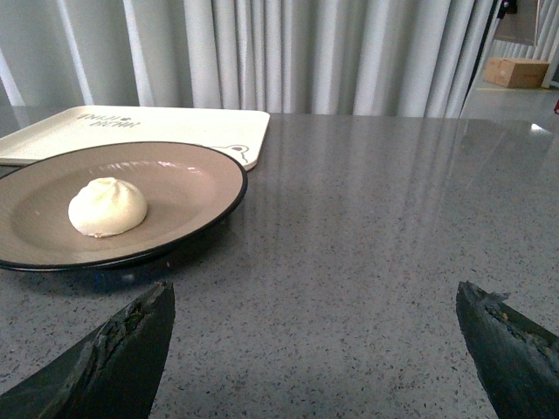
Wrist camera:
the camera and the spot at [357, 99] more than 69 in apart?
No

Please report the distance between the lens and the spot at [338, 379].
Estimated at 7.8 in.

Work out whether the spot at [223, 274] or the spot at [442, 124] is the more distant one.
The spot at [442, 124].

What is the true 3D distance from the spot at [194, 78] to the spot at [248, 124]?
Roughly 6.9 in in a straight line.

From the camera, how far is the spot at [270, 30]?
That's 24.8 in.

Checking: how far is the spot at [194, 78] from my camera right now?
27.3 in from the camera.

Length of the straight line joining the spot at [270, 30] and the spot at [223, 274]?
Roughly 20.5 in.

